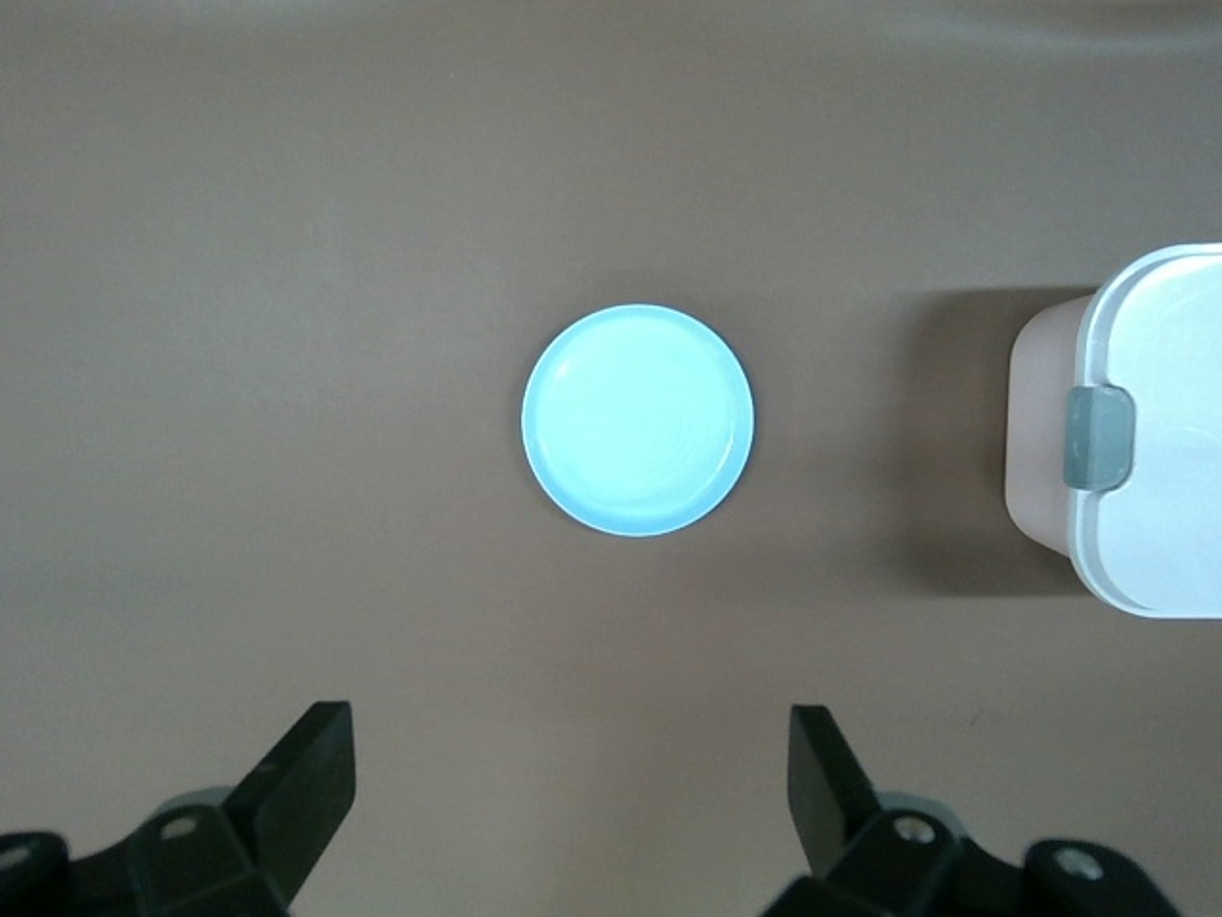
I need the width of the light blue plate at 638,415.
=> About 18.4 cm
